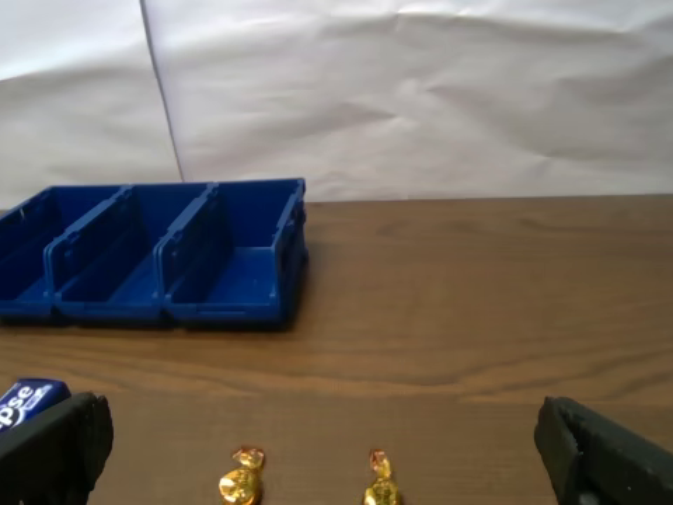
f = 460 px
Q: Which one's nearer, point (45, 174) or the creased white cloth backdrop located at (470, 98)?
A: The creased white cloth backdrop located at (470, 98).
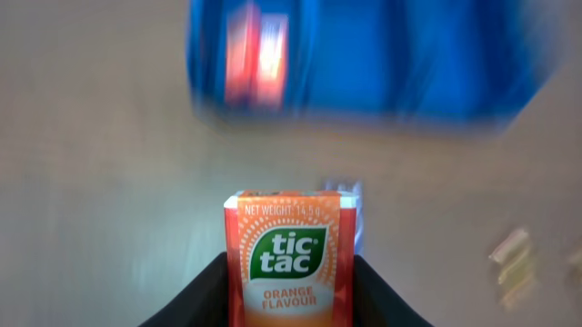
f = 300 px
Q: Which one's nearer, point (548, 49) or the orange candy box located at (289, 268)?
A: The orange candy box located at (289, 268).
